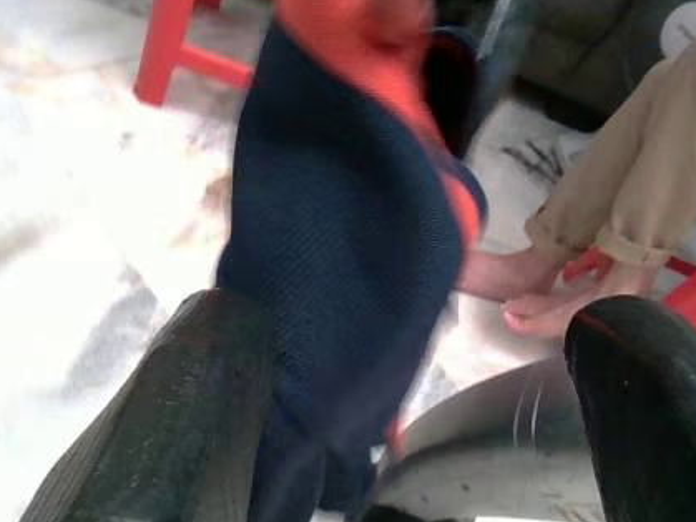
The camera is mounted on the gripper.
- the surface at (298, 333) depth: 0.099 m
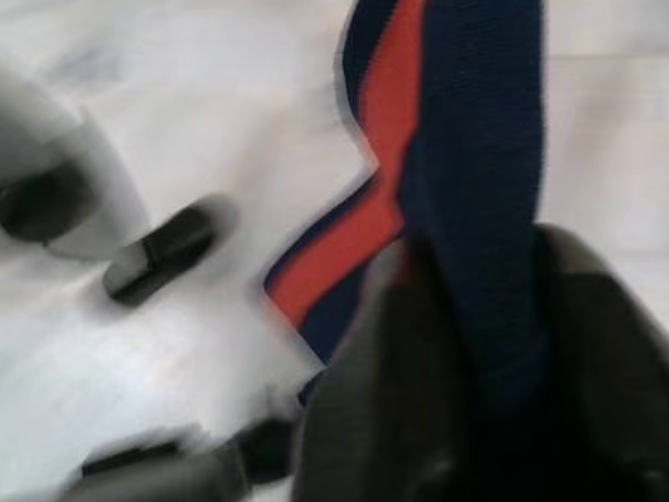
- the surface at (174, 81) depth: 0.843 m
